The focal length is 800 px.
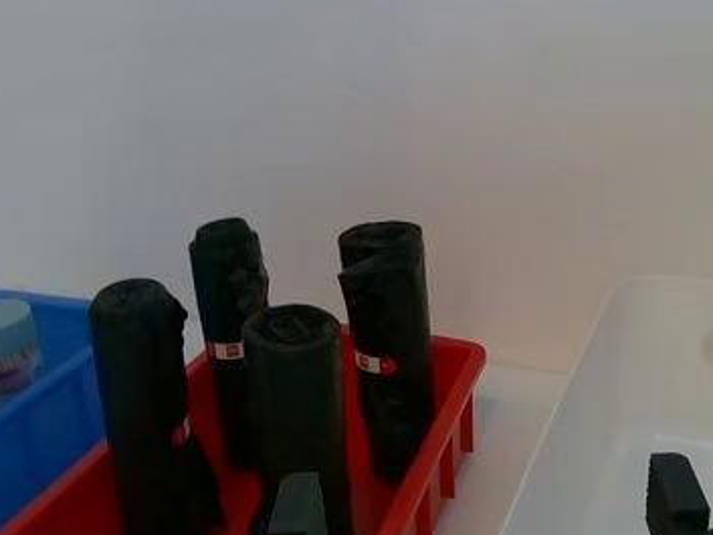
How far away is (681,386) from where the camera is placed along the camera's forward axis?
1.611 feet

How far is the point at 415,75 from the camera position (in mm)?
557

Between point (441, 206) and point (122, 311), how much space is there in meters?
0.279

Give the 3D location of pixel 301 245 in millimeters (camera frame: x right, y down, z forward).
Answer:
(-42, -18, 652)

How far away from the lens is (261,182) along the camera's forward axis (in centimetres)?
64.3

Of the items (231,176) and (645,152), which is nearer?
(645,152)

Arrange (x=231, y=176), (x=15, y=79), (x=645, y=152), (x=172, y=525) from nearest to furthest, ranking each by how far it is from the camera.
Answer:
(x=172, y=525)
(x=645, y=152)
(x=231, y=176)
(x=15, y=79)

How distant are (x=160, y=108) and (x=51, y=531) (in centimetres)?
35.3

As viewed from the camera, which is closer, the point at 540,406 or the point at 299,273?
the point at 540,406

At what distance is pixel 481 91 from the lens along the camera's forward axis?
54.1cm

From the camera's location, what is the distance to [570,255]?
1.849ft

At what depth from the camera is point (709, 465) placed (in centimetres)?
47.7

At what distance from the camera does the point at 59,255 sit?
29.89 inches

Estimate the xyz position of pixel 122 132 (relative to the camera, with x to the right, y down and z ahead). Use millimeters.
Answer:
(-188, -111, 675)

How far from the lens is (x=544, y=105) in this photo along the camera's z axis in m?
0.528

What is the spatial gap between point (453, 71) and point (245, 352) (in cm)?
27.9

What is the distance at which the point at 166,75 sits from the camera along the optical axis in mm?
637

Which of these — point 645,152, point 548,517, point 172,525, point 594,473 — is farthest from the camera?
point 645,152

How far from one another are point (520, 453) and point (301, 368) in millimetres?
239

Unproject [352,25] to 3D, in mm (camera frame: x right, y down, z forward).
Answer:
(-2, -171, 560)

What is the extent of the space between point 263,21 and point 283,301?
229 millimetres

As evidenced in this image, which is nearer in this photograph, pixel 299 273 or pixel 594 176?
pixel 594 176

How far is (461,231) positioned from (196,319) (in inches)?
10.43
